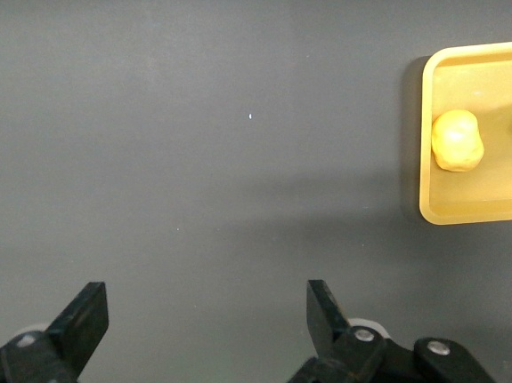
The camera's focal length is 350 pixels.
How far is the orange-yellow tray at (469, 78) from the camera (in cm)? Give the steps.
Real size ≈ 26.6 cm
Edges: (465, 46), (465, 222)
Apparent size = 222 − 46 = 176 px
Depth = focal length × real size ÷ apparent size = 350 × 26.6 ÷ 176 = 52.9 cm
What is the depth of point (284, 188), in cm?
56.0
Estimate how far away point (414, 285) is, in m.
0.592
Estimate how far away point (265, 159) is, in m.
0.550
